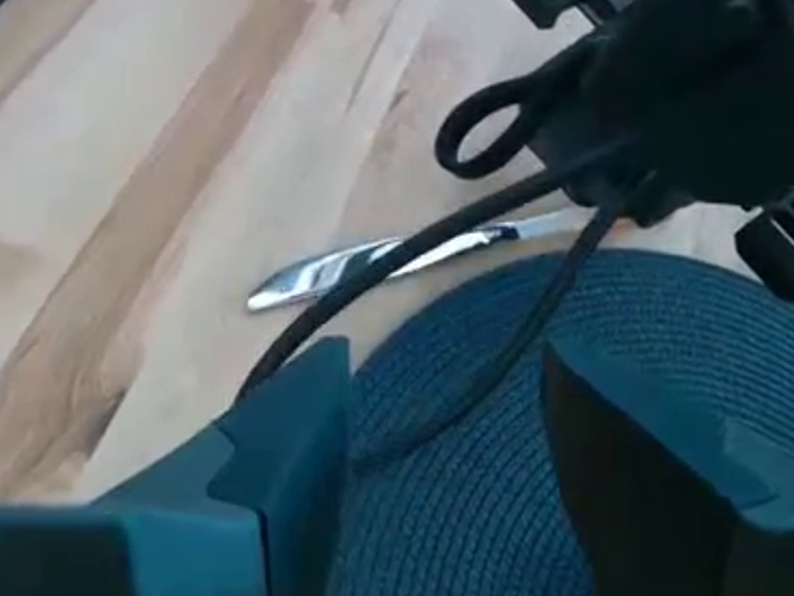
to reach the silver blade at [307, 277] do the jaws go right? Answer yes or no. No
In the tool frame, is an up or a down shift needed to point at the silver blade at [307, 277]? Move the gripper down.
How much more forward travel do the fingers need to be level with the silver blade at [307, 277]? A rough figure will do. Around 0.17 meters forward.
